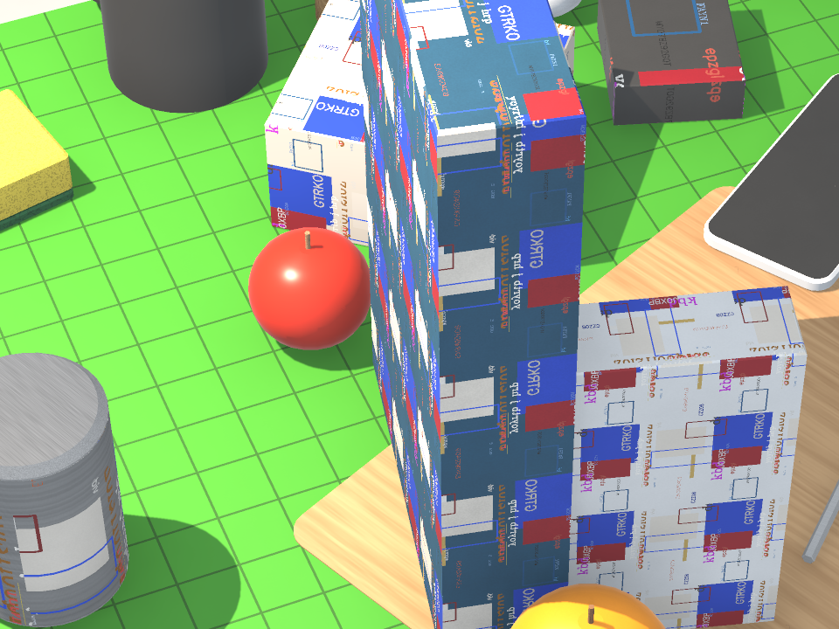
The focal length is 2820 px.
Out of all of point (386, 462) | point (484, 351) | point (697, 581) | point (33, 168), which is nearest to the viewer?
point (484, 351)

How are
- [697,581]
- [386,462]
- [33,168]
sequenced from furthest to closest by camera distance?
[33,168], [386,462], [697,581]

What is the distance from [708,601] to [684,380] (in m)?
0.15

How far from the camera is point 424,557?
127.0cm

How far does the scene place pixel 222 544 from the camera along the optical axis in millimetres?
1307

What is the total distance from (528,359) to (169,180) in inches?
16.09

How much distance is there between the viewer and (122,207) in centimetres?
146.4

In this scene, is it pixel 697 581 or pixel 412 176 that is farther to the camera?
pixel 697 581

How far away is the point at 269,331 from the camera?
137.2 centimetres

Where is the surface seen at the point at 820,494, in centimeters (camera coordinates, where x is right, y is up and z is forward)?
(18.8, -8.5, 132.2)

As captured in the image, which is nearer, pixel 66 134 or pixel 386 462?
pixel 386 462

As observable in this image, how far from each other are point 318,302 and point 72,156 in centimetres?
20.9

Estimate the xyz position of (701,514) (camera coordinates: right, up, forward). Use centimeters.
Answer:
(12.1, -8.6, 121.0)

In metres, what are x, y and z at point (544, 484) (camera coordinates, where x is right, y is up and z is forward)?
(0.052, -0.071, 1.176)

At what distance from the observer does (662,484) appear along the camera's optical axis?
1192 mm

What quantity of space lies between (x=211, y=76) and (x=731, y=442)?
1.446 feet

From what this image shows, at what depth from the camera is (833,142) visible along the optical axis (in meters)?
1.48

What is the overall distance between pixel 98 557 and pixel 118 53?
352 mm

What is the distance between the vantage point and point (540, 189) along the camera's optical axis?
3.454ft

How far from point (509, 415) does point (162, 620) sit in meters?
0.23

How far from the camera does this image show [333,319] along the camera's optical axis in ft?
4.46

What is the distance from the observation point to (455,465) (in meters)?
1.16
